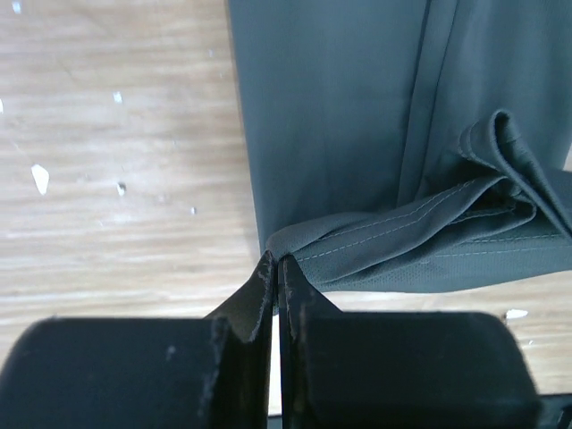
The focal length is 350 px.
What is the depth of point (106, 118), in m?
0.196
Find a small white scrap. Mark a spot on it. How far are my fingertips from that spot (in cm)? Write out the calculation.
Where the fingertips would meet: at (278, 259), depth ≈ 14.9 cm
Small white scrap: at (40, 174), depth ≈ 20.8 cm
Ahead = object depth - fingertip depth = 20.8 - 14.9 = 5.9 cm
Right of the fingertips ≈ -14.4 cm
Down from the fingertips ≈ -4.3 cm
Distance = √(ahead² + right² + down²) = √(5.9² + (-14.4)² + (-4.3)²) = 16.1 cm
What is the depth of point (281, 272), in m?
0.120
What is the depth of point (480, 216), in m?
0.160
